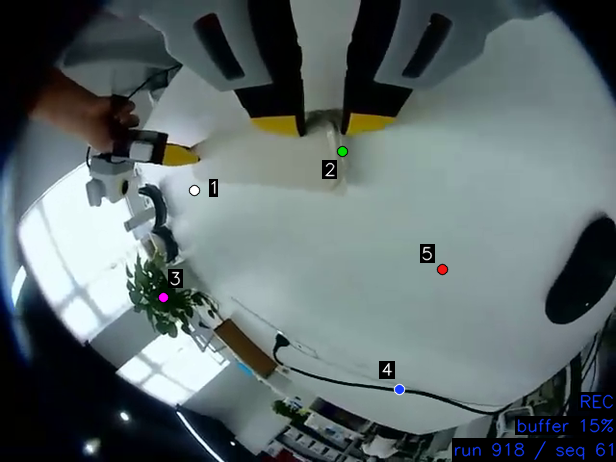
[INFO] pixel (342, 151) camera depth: 118 millimeters
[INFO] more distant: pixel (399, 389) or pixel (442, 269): pixel (399, 389)
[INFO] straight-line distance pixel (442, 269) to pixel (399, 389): 280 millimeters
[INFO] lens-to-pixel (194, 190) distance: 346 millimeters
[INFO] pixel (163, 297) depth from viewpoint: 680 millimeters
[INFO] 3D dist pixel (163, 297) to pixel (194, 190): 666 millimeters
